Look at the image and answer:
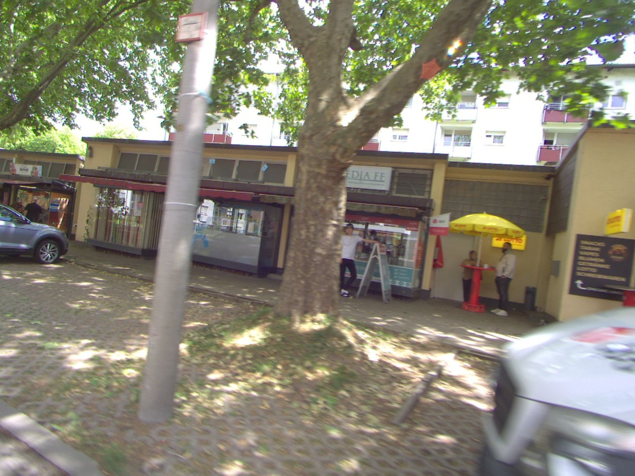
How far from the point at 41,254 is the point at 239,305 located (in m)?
6.50

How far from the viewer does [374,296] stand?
10.7 metres

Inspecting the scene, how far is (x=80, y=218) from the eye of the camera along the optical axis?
1542 cm

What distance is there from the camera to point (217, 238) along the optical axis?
12532mm

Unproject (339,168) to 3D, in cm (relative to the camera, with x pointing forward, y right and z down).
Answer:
(513, 28, -87)

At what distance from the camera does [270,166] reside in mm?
13193

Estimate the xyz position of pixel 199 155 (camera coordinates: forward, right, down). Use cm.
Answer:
(300, -91, -61)

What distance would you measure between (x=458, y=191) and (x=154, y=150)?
1094 centimetres

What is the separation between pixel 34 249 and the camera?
10046 mm

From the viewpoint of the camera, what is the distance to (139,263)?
487 inches

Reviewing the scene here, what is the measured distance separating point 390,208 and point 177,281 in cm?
721

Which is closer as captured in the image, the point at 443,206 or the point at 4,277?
the point at 4,277

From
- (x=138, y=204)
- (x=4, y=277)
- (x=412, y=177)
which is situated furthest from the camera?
(x=138, y=204)

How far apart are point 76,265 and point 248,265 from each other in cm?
490

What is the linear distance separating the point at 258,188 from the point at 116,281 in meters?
4.59

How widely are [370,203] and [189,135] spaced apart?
813 cm

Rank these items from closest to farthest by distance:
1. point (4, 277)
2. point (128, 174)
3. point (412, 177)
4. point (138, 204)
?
point (4, 277) < point (412, 177) < point (138, 204) < point (128, 174)

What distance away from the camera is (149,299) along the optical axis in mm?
7644

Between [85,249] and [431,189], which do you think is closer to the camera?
[431,189]

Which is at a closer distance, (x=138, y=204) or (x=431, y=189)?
(x=431, y=189)

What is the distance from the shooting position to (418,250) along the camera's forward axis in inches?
411

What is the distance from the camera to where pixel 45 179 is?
19.2 metres

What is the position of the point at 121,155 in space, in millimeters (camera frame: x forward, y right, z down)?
(15274, -7766, -3151)
